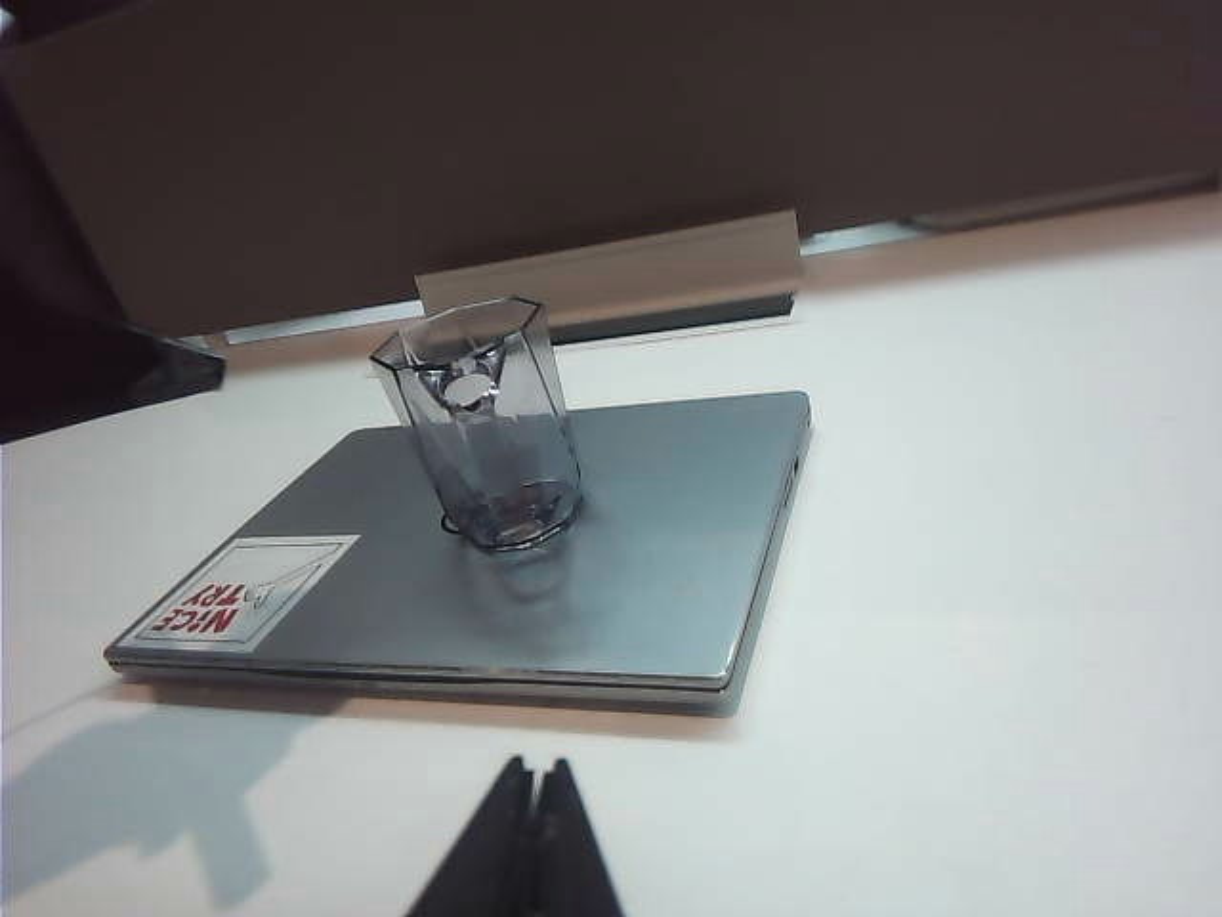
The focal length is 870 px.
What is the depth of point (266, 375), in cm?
87.2
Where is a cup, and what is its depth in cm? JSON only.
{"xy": [482, 428], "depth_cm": 38.2}
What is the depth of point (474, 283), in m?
0.820
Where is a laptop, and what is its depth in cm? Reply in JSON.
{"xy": [652, 556], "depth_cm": 38.5}
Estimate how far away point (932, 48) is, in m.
0.640
